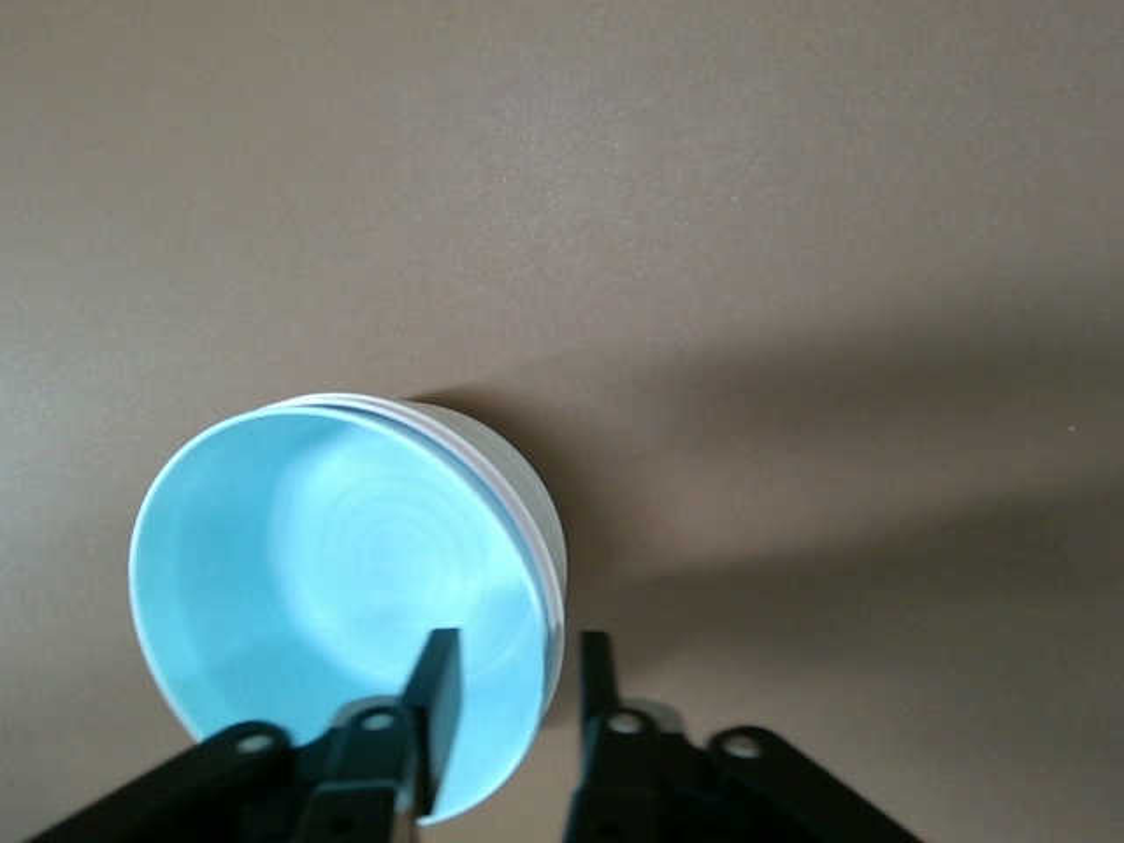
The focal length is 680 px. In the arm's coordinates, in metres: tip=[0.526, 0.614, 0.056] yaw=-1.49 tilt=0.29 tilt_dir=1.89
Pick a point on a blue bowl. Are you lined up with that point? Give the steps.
Blue bowl: at (336, 562)
Spot straight below the gripper: (582, 576)
Error right in the image ~ -0.079 m
Error up in the image ~ 0.004 m
Image right, in the arm's axes = (cos(yaw), sin(yaw)) = (cos(-1.49), sin(-1.49)) = (0.081, -0.997)
Image up, in the arm's axes = (-sin(yaw), cos(yaw)) = (0.997, 0.081)
Move = error right * image right + error up * image up = -0.079 * (0.081, -0.997) + 0.004 * (0.997, 0.081) = (-0.002, 0.079) m
Target = tip + move = (0.526, 0.614) + (-0.002, 0.079) = (0.524, 0.693) m
Distance to move = sqrt((-0.002)**2 + 0.079**2) = 0.079 m
Lined up (within 0.02 m)? 0.079 >= 0.02, so no
